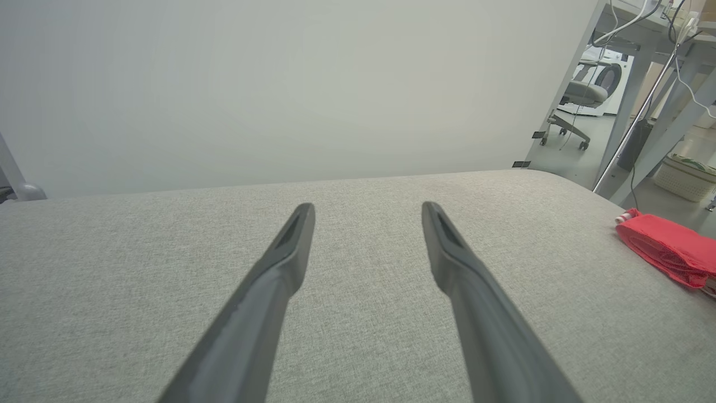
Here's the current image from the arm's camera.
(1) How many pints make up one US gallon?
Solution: 8 pints
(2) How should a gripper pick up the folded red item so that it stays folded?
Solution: Pinch all its layers together and lift slowly.
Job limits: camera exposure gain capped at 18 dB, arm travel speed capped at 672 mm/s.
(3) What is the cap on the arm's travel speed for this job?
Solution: 672 mm/s
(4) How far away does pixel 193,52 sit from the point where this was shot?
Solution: About 461 mm.
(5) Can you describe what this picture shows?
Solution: Two gripper fingers reach over a mostly empty grey surface backed by a pale panel, with folded red fabric at the right edge and a chair and cables in the background.
